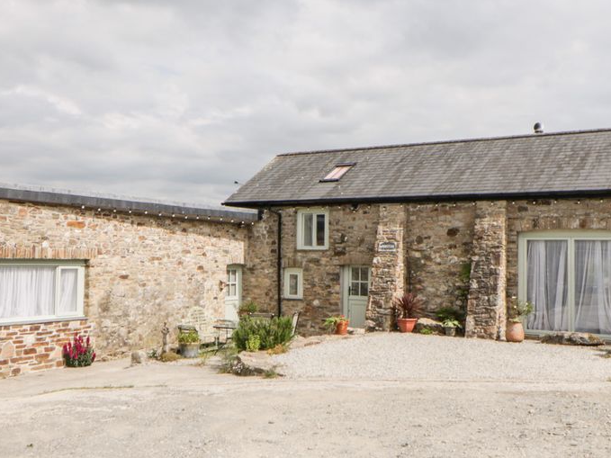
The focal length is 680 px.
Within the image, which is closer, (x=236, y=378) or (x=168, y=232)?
(x=236, y=378)

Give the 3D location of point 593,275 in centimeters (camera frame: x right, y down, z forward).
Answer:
(698, 117, 1674)

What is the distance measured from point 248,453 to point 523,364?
7.66 metres

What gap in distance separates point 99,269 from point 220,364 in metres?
3.79

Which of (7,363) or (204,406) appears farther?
(7,363)

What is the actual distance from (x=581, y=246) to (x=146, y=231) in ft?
35.5

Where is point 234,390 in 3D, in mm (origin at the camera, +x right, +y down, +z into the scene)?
(-1173, 2660, 10921)

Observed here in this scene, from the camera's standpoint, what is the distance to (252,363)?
13.0 metres

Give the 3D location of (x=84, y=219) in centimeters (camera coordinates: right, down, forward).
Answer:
(-505, -20, 1526)

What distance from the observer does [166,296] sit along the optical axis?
17.5m

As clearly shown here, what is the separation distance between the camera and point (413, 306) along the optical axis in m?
17.7

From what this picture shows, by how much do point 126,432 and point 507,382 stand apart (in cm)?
645

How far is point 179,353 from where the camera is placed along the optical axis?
16548 millimetres

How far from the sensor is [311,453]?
282 inches

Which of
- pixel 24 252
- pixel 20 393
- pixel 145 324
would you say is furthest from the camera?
pixel 145 324

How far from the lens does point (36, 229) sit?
14.1 meters

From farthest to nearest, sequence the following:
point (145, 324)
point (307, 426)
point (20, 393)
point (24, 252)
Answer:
point (145, 324)
point (24, 252)
point (20, 393)
point (307, 426)

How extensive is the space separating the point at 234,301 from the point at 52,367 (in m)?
6.81

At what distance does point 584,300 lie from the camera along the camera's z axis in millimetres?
16798

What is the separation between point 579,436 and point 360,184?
13.6 m

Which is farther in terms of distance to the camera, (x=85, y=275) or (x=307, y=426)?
(x=85, y=275)

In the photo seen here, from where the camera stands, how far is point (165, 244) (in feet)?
57.5

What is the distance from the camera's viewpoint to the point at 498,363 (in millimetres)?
13347
